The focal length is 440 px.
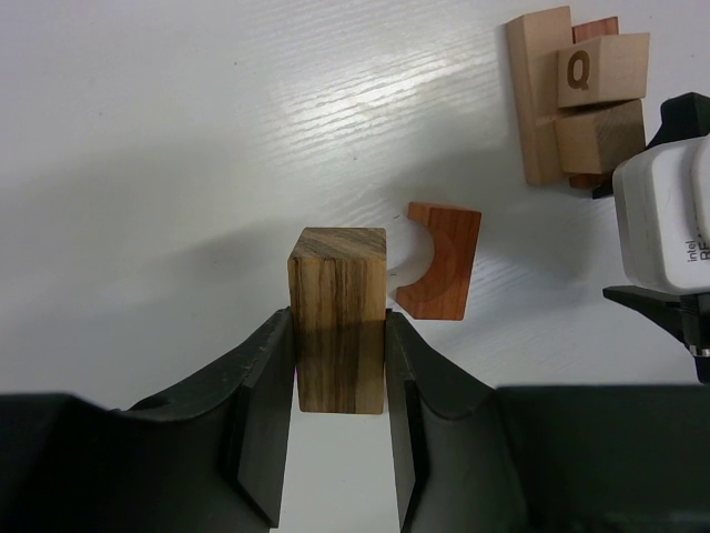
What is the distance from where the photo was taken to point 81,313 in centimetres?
21.2

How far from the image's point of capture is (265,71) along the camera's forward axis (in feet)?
0.684

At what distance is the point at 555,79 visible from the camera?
0.766 feet

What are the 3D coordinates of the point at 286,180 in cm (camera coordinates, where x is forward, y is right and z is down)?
(22.3, -3.7, -4.4)

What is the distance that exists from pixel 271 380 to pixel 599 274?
0.262 metres

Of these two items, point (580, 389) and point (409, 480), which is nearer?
point (580, 389)

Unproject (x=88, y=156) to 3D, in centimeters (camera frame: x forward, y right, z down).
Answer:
(19.7, -12.4, -5.1)

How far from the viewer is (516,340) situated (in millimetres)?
284

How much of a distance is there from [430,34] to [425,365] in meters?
0.195

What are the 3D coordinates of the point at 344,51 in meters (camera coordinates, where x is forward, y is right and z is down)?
(0.216, -0.007, -0.107)

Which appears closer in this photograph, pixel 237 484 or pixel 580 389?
pixel 580 389

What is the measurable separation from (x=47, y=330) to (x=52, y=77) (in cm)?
11.7

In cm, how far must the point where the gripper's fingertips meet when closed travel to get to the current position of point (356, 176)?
10.7

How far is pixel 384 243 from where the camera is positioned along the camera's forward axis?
0.457 ft

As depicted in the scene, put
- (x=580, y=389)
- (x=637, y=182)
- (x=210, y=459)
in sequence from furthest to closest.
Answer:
1. (x=637, y=182)
2. (x=210, y=459)
3. (x=580, y=389)

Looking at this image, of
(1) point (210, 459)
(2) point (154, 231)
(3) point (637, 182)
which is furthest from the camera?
(2) point (154, 231)

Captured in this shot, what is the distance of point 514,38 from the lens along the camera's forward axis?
0.231 m

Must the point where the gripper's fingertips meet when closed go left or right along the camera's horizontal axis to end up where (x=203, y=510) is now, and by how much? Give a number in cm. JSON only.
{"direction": "left", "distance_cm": 1.7}

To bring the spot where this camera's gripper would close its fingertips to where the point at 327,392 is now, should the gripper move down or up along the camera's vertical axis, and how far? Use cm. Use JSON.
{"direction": "down", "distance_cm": 2.4}

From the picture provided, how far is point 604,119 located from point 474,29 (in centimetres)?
8.2

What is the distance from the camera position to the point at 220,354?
23.5cm

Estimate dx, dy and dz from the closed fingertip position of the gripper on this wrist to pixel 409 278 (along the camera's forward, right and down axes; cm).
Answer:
(10.5, 3.6, -1.2)

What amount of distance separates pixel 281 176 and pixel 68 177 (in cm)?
9.7

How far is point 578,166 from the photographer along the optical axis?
0.235m

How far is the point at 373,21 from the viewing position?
0.708 feet

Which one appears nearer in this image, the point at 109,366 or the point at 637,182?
the point at 637,182

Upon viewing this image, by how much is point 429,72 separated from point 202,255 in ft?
0.500
